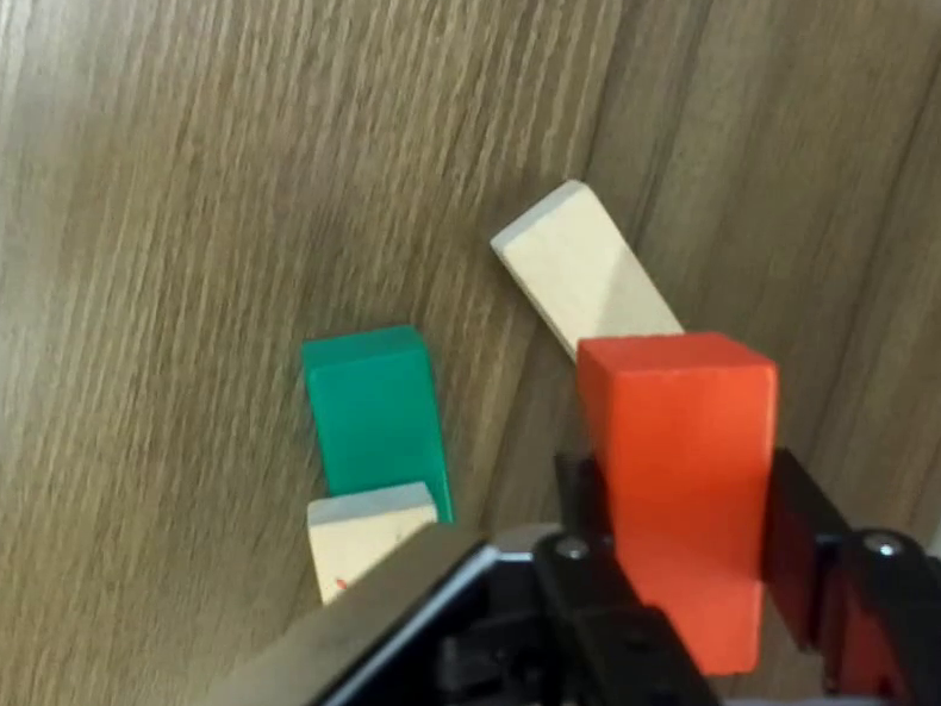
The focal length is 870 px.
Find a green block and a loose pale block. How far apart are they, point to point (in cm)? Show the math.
Green block: at (376, 413), depth ~ 20.7 cm
Loose pale block: at (585, 260), depth ~ 22.6 cm
Gap across the image ~ 6.4 cm
Depth gap = 22.6 - 20.7 = 1.9 cm
Total distance = sqrt(gap across the image**2 + depth gap**2) = sqrt(6.4**2 + 1.9**2) = 6.7 cm
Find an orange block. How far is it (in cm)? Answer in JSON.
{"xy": [692, 422], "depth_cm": 15.4}
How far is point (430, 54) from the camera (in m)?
0.216
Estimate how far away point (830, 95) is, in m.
0.248
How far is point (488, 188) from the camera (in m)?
0.229
